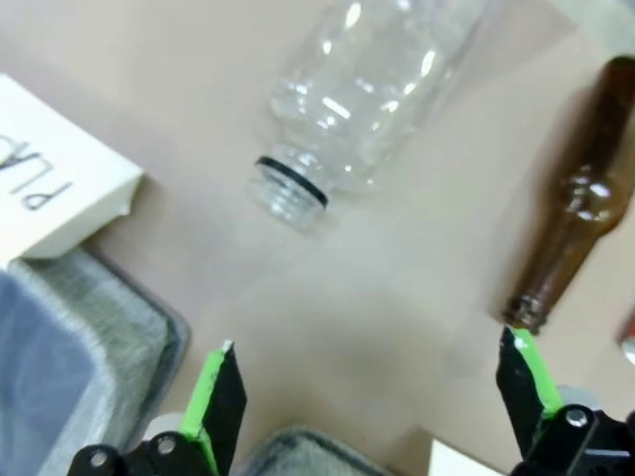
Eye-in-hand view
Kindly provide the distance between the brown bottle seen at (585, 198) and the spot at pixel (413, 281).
11.1 cm

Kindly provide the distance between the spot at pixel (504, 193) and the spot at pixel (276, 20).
18.1 cm

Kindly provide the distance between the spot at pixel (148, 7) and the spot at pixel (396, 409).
30.0 cm

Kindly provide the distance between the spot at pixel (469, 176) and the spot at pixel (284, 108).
11.9 cm

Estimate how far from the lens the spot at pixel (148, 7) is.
28.0 cm

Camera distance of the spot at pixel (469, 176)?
28.0 cm

